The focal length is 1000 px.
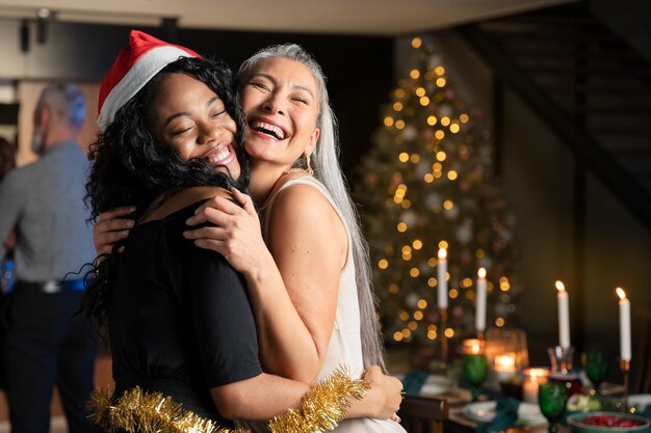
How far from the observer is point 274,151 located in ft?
6.77

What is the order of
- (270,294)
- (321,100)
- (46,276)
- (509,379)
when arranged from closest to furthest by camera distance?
(270,294)
(321,100)
(509,379)
(46,276)

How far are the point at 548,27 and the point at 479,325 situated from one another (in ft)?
17.3

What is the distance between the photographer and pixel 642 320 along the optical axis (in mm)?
3947

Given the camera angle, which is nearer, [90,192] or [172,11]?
[90,192]

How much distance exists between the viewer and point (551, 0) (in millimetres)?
6531

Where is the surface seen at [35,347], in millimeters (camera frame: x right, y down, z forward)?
(-1272, 576, 4371)

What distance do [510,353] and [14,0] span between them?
4.30 m

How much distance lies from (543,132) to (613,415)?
18.8 ft

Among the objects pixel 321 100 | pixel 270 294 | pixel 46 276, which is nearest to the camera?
pixel 270 294

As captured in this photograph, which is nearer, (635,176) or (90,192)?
(90,192)

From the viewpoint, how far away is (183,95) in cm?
175

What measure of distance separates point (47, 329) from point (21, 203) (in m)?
0.56

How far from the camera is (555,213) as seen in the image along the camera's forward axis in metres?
8.12

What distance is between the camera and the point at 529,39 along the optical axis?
340 inches

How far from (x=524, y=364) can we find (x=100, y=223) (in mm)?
1954

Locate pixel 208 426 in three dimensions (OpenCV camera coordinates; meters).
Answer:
(-0.20, 0.36, 1.71)

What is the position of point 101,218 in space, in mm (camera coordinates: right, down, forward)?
(-433, 4, 1921)

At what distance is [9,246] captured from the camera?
4.44 meters

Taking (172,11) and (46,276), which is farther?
(172,11)

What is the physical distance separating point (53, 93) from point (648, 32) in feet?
16.1

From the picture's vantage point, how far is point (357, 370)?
2.05 m

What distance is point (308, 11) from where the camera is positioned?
22.9 ft
